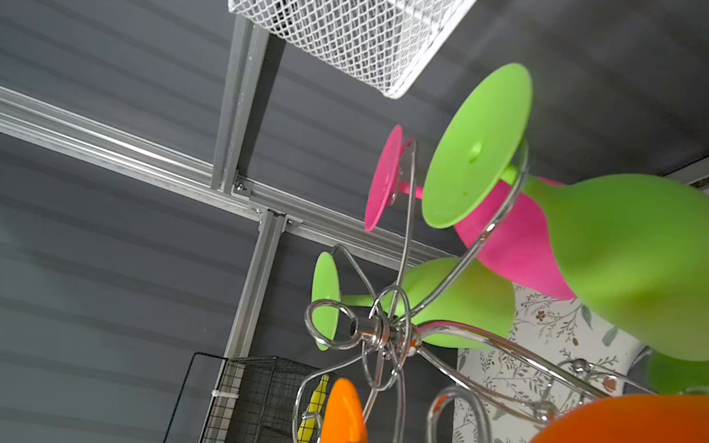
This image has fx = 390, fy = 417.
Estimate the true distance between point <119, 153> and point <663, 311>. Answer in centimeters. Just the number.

66.1

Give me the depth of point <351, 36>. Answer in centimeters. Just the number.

21.5

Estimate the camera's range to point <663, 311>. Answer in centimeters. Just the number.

18.4

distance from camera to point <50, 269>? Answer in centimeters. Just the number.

52.9

